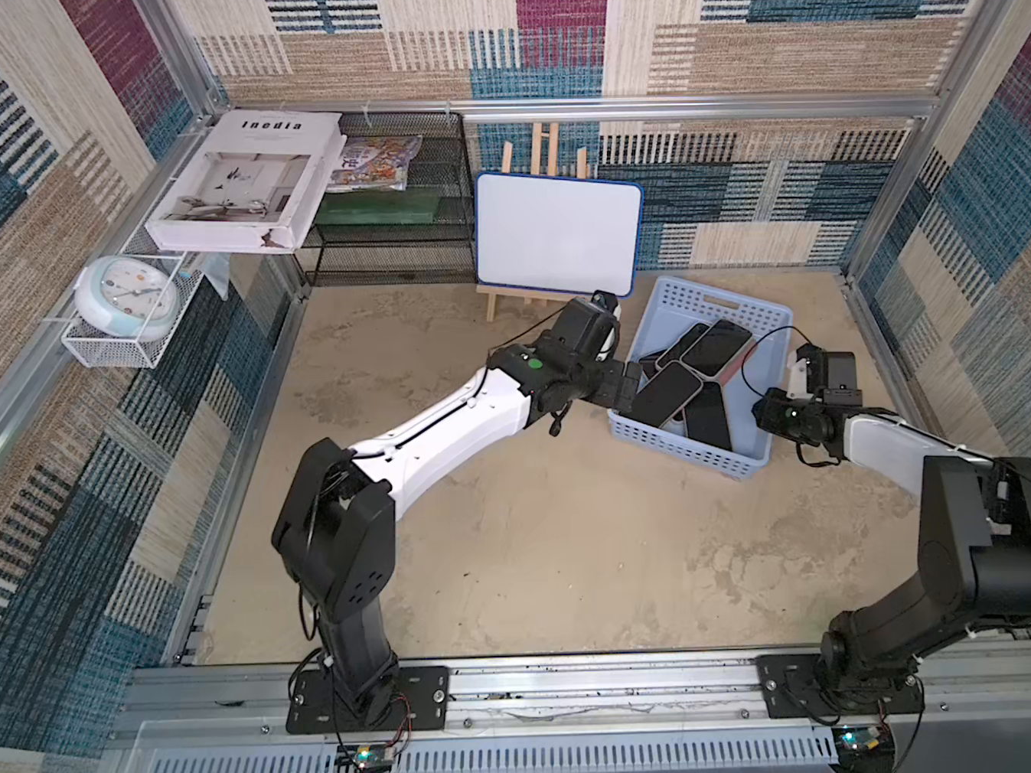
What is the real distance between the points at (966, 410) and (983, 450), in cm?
6.7
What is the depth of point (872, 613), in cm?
62.7
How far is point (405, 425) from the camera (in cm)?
52.4
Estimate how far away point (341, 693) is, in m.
0.629
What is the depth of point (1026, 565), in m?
0.458
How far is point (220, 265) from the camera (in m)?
0.797
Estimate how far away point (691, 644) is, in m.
0.795
